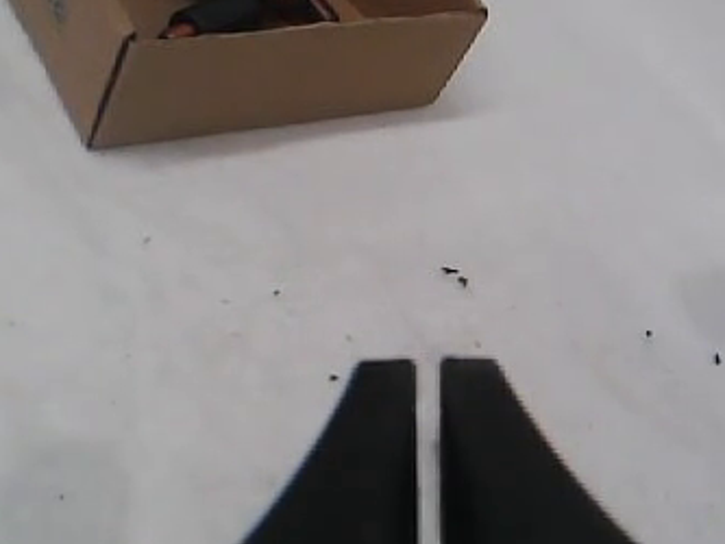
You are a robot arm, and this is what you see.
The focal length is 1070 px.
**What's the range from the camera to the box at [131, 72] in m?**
The range from the camera to the box at [131, 72] is 0.320 metres.

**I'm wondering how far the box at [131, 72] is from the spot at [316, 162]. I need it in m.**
The Euclidean distance from the spot at [316, 162] to the box at [131, 72] measures 0.085 metres.

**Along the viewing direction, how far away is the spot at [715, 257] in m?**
Relative to the camera, the spot at [715, 257] sits at a depth of 0.444 metres.

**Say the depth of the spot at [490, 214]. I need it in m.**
The z-distance from the camera to the spot at [490, 214] is 0.405 metres.

